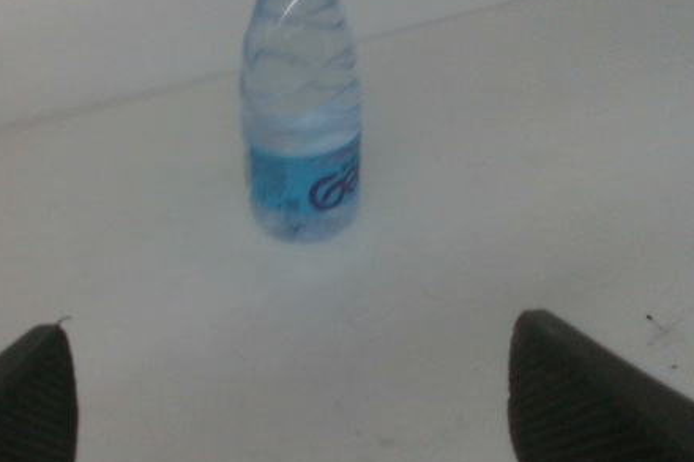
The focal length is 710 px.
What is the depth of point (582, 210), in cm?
40.6
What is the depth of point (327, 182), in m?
0.384
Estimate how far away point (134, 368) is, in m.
0.338
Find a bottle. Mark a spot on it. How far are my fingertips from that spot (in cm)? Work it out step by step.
Where the fingertips would meet: at (298, 363), depth ≈ 11.9 cm
Bottle: at (297, 76), depth ≈ 34.9 cm
Forward = object depth - fingertip depth = 34.9 - 11.9 = 23.0 cm
Right of the fingertips ≈ 0.7 cm
Down from the fingertips ≈ -8.5 cm
Straight-line distance = √(forward² + right² + down²) = √(23.0² + 0.7² + (-8.5)²) = 24.5 cm
